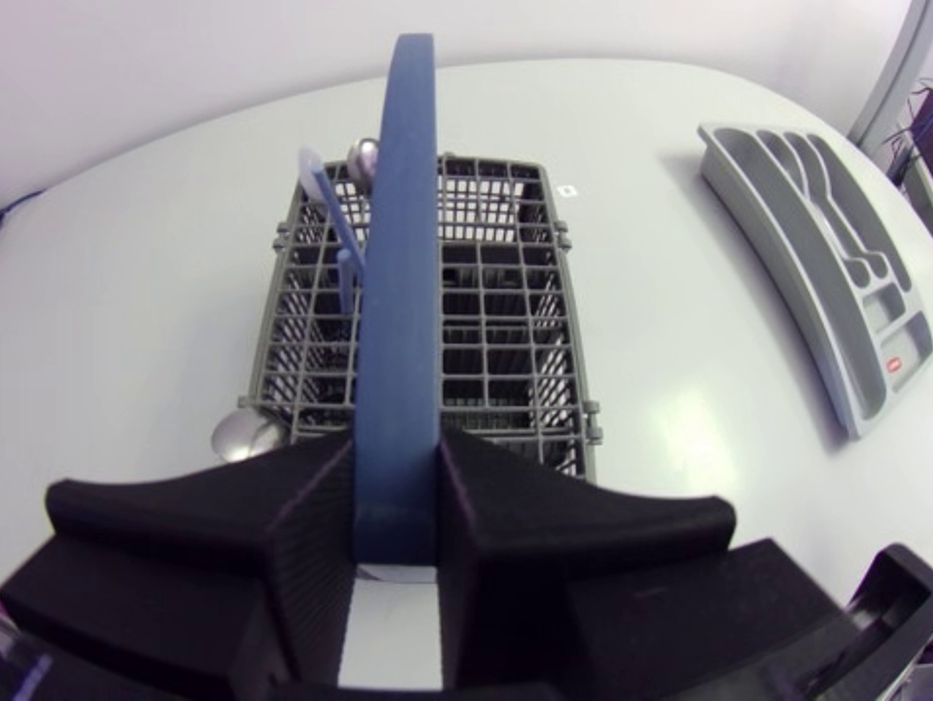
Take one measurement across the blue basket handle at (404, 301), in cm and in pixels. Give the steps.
Actual size ≈ 1.8 cm
Opposite edges: (362, 301), (438, 301)
Apparent size = 438 - 362 = 76 px
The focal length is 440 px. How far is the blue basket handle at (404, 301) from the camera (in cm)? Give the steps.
Depth = focal length × actual size / apparent size = 440 × 1.8 / 76 = 10.4 cm
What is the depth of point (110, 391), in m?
0.318
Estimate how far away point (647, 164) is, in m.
0.417
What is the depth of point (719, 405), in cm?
28.5
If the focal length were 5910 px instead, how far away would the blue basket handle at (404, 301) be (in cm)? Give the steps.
Depth = focal length × actual size / apparent size = 5910 × 1.8 / 76 = 140.0 cm
